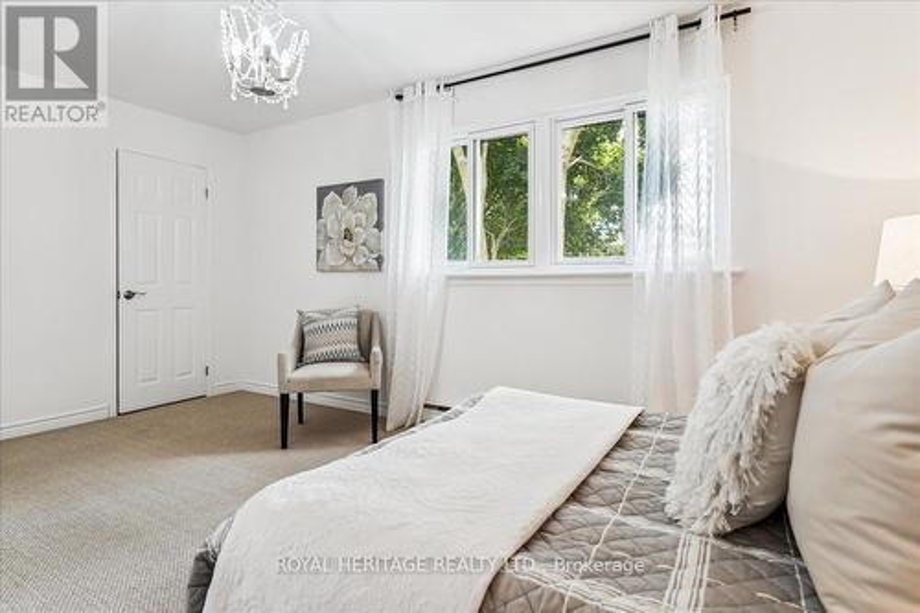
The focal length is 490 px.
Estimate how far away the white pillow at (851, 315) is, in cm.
110.0
